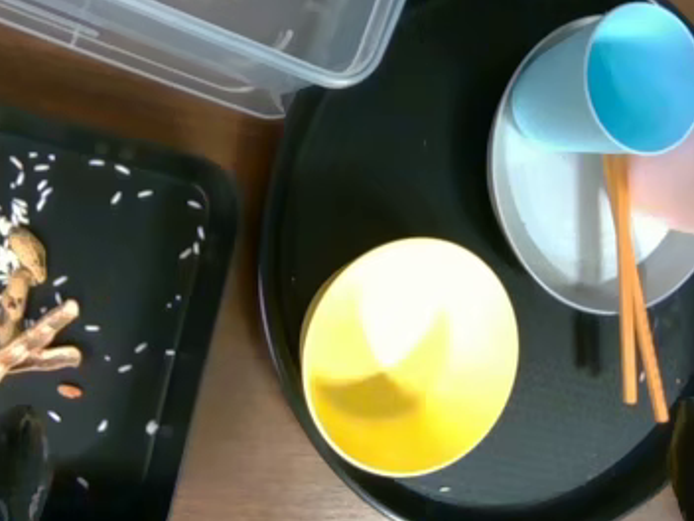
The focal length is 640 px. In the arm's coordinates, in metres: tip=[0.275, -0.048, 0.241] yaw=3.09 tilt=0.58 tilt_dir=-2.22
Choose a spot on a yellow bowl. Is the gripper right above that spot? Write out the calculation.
Yellow bowl: pixel (409, 334)
Going straight down, the gripper lands at: (192, 283)
Gap right in the picture ≈ 0.122 m
Gap up in the picture ≈ -0.033 m
Picture right, in the arm's axes = (cos(yaw), sin(yaw)) = (cos(3.09), sin(3.09)) = (-0.999, 0.052)
Picture up, in the arm's axes = (-sin(yaw), cos(yaw)) = (-0.052, -0.999)
Move = gap right × picture right + gap up × picture up = 0.122 × (-0.999, 0.052) + (-0.033) × (-0.052, -0.999) = (-0.120, 0.039) m
Target = tip + move = (0.275, -0.048) + (-0.120, 0.039) = (0.155, -0.009) m
Distance to move = √((-0.120)² + 0.039²) = 0.126 m
Lined up (within 0.02 m)? 0.126 ≥ 0.02, so no
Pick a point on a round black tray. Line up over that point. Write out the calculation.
Round black tray: pixel (377, 180)
Going straight down, the gripper lands at: (192, 283)
Gap right in the picture ≈ 0.102 m
Gap up in the picture ≈ 0.055 m
Picture right, in the arm's axes = (cos(yaw), sin(yaw)) = (cos(3.09), sin(3.09)) = (-0.999, 0.052)
Picture up, in the arm's axes = (-sin(yaw), cos(yaw)) = (-0.052, -0.999)
Move = gap right × picture right + gap up × picture up = 0.102 × (-0.999, 0.052) + 0.055 × (-0.052, -0.999) = (-0.105, -0.050) m
Target = tip + move = (0.275, -0.048) + (-0.105, -0.050) = (0.170, -0.098) m
Distance to move = √((-0.105)² + (-0.050)²) = 0.116 m
Lined up before moving (within 0.02 m)? 0.116 ≥ 0.02, so no
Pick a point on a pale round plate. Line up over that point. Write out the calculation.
Pale round plate: pixel (549, 198)
Going straight down, the gripper lands at: (192, 283)
Gap right in the picture ≈ 0.217 m
Gap up in the picture ≈ 0.047 m
Picture right, in the arm's axes = (cos(yaw), sin(yaw)) = (cos(3.09), sin(3.09)) = (-0.999, 0.052)
Picture up, in the arm's axes = (-sin(yaw), cos(yaw)) = (-0.052, -0.999)
Move = gap right × picture right + gap up × picture up = 0.217 × (-0.999, 0.052) + 0.047 × (-0.052, -0.999) = (-0.219, -0.036) m
Target = tip + move = (0.275, -0.048) + (-0.219, -0.036) = (0.056, -0.084) m
Distance to move = √((-0.219)² + (-0.036)²) = 0.222 m
Lined up before moving (within 0.02 m)? 0.222 ≥ 0.02, so no
